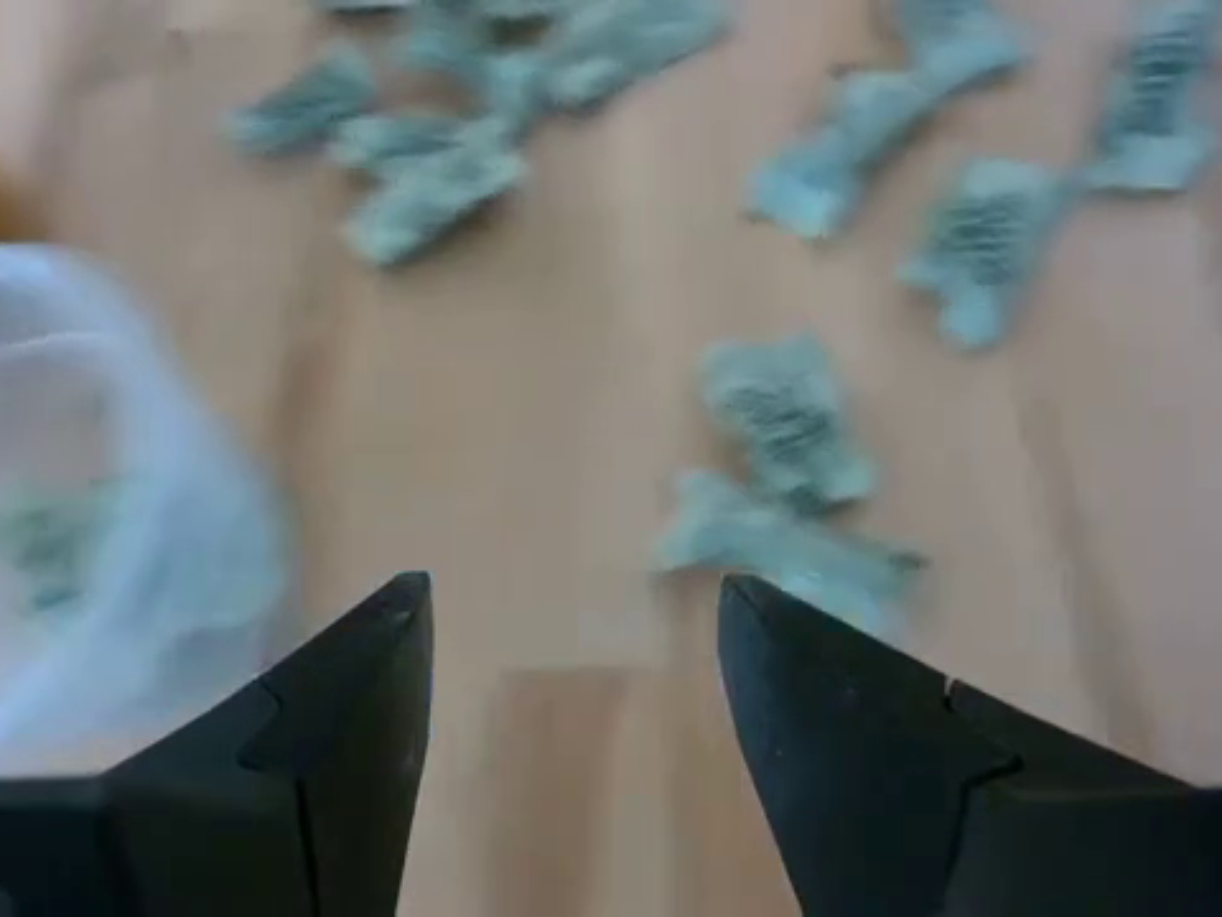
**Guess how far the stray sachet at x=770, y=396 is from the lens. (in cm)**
about 20.5 centimetres

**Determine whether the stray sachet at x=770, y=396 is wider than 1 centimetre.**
yes

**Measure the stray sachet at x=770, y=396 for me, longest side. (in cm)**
about 4.7 centimetres

